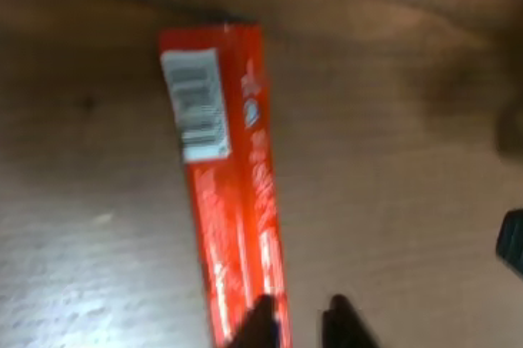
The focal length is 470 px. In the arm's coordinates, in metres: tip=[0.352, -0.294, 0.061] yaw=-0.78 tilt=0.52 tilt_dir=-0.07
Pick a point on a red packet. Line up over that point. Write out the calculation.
Red packet: pixel (229, 186)
Spot straight below the gripper: (222, 241)
Gap right in the picture ≈ 0.002 m
Gap up in the picture ≈ 0.018 m
Picture right, in the arm's axes = (cos(yaw), sin(yaw)) = (cos(-0.78), sin(-0.78)) = (0.711, -0.703)
Picture up, in the arm's axes = (-sin(yaw), cos(yaw)) = (0.703, 0.711)
Move = gap right × picture right + gap up × picture up = 0.002 × (0.711, -0.703) + 0.018 × (0.703, 0.711) = (0.014, 0.011) m
Target = tip + move = (0.352, -0.294) + (0.014, 0.011) = (0.366, -0.283) m
Distance to move = √(0.014² + 0.011²) = 0.018 m
Lined up before the move (within 0.02 m)? 0.018 < 0.02, so yes
